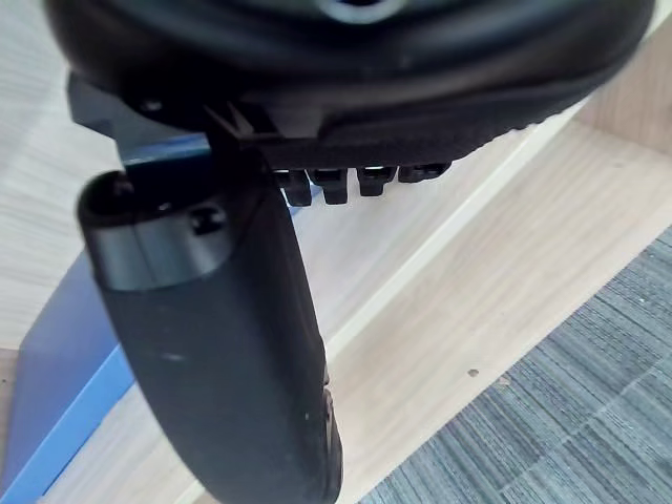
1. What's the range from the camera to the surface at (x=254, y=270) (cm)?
4.7 cm
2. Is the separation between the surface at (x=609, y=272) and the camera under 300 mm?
No
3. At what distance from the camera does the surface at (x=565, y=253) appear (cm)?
47.3 cm
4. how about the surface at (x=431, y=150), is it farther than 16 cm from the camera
No
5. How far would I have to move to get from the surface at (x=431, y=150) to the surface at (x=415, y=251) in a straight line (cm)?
10.7 cm
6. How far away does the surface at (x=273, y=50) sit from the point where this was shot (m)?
0.039 m
